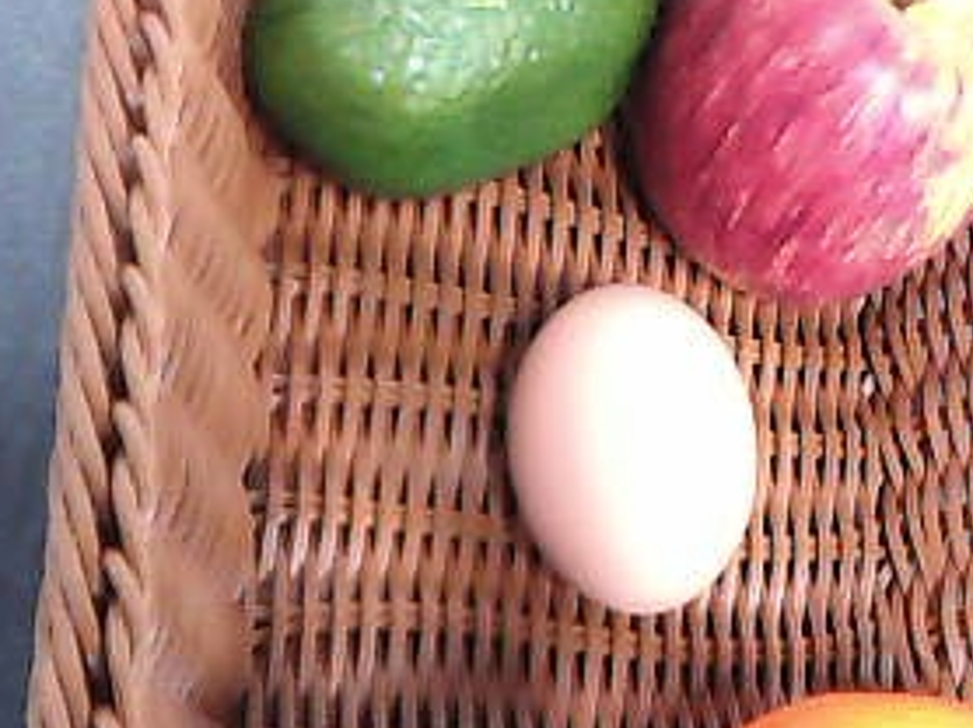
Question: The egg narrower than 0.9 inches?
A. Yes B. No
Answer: B

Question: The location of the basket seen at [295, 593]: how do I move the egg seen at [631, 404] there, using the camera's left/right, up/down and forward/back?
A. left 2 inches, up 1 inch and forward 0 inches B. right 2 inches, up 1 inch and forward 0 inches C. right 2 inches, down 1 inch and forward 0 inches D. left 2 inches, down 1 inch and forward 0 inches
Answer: D

